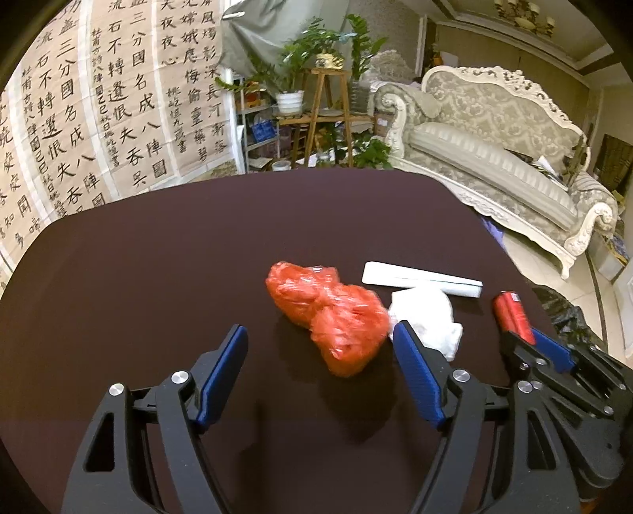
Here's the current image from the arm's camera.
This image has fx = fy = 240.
depth to the surface at (486,219) (mm): 1318
proximity winner the surface at (248,122) vs the surface at (275,232): surface at (275,232)
the surface at (262,451) range from camera (mm): 98
further back: the surface at (395,285) or the surface at (400,299): surface at (395,285)
depth to the surface at (331,152) (mm): 1429
